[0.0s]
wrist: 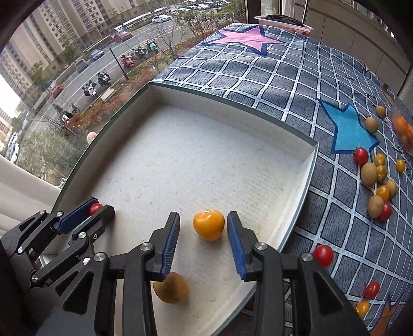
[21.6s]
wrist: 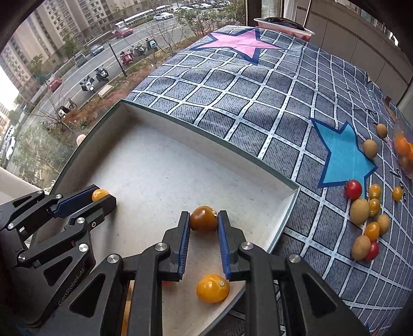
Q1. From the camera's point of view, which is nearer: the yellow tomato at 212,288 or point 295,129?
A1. the yellow tomato at 212,288

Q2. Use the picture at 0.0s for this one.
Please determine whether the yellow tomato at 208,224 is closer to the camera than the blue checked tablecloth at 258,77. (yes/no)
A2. yes

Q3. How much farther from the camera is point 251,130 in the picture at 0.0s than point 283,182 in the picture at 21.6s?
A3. 4.7 centimeters

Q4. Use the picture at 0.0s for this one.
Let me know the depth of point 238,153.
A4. about 15.2 centimeters

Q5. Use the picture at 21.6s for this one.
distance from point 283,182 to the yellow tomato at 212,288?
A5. about 9.2 centimeters

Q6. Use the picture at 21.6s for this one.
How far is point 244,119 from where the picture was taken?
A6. about 16.5 centimeters

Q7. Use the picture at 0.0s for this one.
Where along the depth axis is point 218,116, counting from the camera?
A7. about 16.4 centimeters

